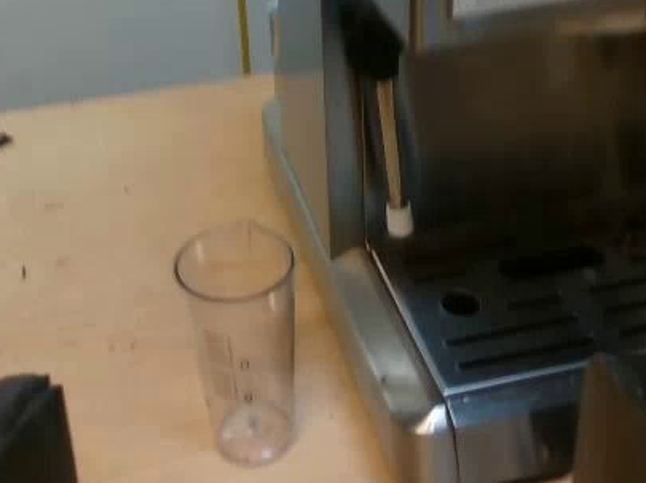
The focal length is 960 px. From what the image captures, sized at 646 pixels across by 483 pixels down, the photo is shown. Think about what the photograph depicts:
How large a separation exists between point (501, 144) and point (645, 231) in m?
0.09

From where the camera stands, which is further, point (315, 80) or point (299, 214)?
point (299, 214)

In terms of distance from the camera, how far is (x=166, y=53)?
3.986 ft

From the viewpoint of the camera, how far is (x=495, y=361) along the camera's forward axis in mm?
441

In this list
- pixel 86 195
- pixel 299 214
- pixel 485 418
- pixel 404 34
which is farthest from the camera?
pixel 86 195

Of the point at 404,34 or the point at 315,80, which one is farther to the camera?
the point at 315,80

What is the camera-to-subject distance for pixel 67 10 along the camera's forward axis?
115.4 cm

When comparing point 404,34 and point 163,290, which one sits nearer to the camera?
point 404,34

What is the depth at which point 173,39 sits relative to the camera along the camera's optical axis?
3.962 feet

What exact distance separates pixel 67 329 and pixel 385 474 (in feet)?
0.67

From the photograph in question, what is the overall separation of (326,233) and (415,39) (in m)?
0.20

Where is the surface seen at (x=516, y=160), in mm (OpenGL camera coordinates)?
(100, 42, -503)

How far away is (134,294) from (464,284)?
0.667ft

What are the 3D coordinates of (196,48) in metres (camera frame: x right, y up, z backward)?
(-0.160, 0.246, -1.223)

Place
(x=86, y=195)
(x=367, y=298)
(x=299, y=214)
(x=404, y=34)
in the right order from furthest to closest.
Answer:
1. (x=86, y=195)
2. (x=299, y=214)
3. (x=367, y=298)
4. (x=404, y=34)

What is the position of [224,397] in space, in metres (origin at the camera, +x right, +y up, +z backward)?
(-0.044, -0.070, -0.434)

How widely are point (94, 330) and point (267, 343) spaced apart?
175 millimetres

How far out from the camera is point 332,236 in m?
0.50

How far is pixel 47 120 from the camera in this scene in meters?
0.74

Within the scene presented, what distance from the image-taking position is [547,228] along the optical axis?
1.691ft

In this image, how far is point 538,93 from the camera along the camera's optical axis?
1.586 ft

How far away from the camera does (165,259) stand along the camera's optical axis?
59.7 cm

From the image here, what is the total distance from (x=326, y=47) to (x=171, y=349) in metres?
0.19
